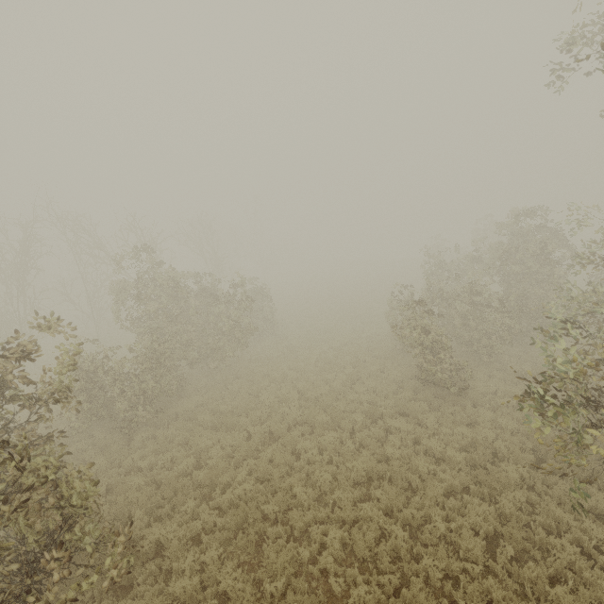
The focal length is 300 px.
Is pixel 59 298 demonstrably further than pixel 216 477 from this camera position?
Yes

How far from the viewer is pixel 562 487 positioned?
8242 millimetres

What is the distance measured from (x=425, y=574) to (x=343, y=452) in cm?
391

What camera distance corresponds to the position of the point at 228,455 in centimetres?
1155

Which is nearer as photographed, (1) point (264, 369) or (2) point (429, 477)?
(2) point (429, 477)

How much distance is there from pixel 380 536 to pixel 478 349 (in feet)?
37.7

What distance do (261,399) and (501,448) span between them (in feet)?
31.9

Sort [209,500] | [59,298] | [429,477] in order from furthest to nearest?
[59,298] > [209,500] > [429,477]

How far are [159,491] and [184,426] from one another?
10.3 ft

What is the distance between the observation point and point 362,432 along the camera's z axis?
37.9 ft

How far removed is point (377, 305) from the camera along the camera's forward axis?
29.4 m

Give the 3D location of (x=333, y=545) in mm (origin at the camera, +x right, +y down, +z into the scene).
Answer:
(795, 6114, 7598)

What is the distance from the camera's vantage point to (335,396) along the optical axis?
13891 millimetres

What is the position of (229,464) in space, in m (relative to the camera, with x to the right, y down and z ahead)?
(-2.65, 5.97, 11.08)

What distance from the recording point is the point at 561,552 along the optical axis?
272 inches

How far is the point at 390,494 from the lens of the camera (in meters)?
8.50

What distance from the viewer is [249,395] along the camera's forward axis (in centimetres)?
1518

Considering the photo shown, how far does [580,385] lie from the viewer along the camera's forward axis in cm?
670

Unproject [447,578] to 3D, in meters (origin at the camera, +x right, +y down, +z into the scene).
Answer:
(3.30, 6.24, 6.83)

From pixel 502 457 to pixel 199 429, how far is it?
11.2 meters

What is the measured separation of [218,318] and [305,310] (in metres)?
14.3

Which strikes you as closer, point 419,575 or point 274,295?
point 419,575

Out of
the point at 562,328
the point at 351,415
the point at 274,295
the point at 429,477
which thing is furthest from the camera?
the point at 274,295
